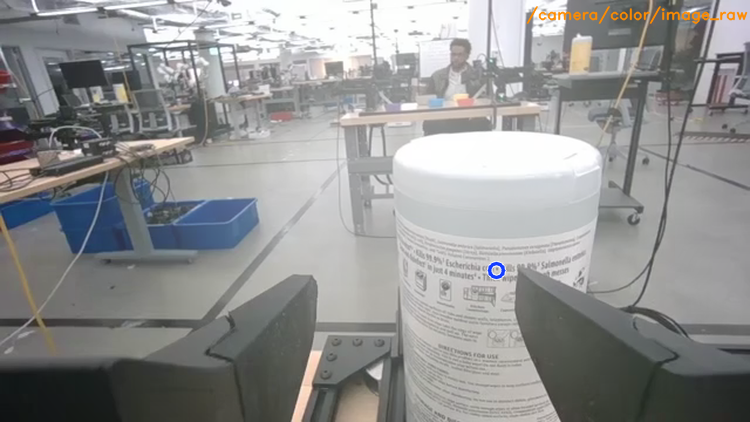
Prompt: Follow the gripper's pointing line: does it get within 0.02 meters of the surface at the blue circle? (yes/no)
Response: no

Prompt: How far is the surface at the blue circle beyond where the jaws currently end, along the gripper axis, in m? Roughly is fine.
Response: around 0.06 meters

